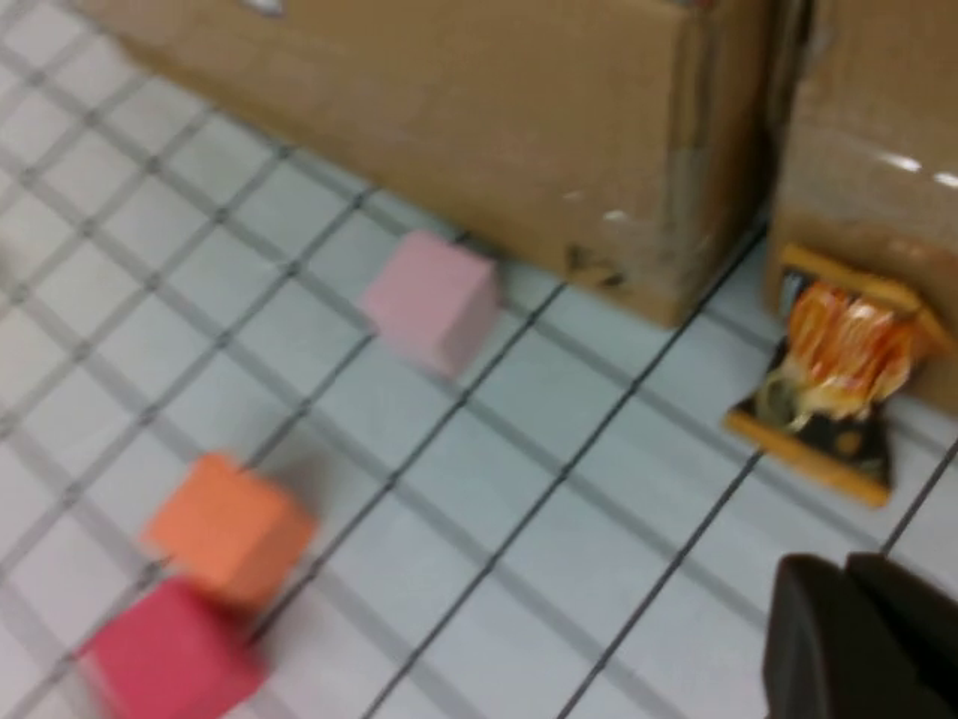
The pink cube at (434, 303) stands 3.3 centimeters high.
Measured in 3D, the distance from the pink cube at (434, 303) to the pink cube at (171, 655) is 14.1 centimeters.
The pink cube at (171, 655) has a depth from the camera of 27.2 centimeters.
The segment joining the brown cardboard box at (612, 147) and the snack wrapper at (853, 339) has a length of 9.2 centimeters.
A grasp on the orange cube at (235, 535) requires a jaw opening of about 4.6 centimeters.
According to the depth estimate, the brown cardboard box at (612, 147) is 24.1 centimeters from the camera.
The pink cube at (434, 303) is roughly 4.6 centimeters across.
